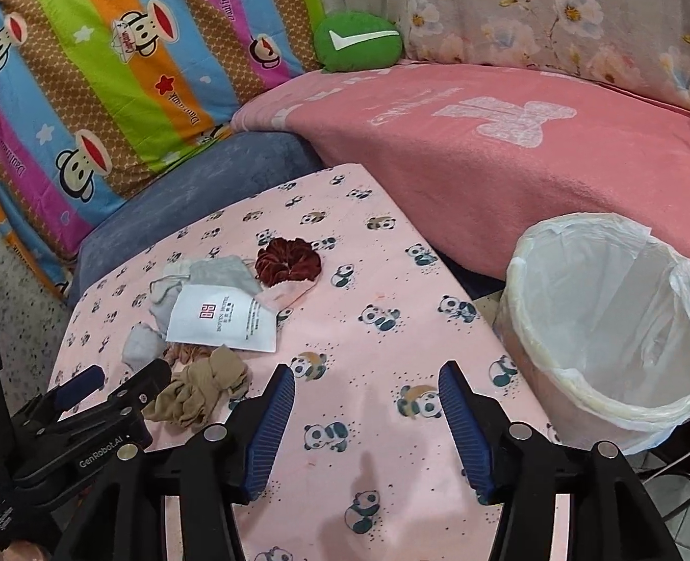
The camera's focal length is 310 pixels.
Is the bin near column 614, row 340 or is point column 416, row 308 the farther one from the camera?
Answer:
Depth comparison of the bin near column 614, row 340 and point column 416, row 308: the farther is the bin near column 614, row 340.
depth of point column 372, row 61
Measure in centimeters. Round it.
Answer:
Point column 372, row 61 has a depth from the camera of 100 centimeters.
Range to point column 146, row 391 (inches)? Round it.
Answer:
Point column 146, row 391 lies at roughly 6 inches from the camera.
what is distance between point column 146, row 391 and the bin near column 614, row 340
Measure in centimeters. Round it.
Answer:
The direct distance between point column 146, row 391 and the bin near column 614, row 340 works out to 52 centimeters.
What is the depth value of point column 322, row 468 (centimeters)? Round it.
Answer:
The distance between the lens and point column 322, row 468 is 20 centimeters.
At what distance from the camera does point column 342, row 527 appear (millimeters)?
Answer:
From where the picture was taken, point column 342, row 527 is about 162 millimeters away.
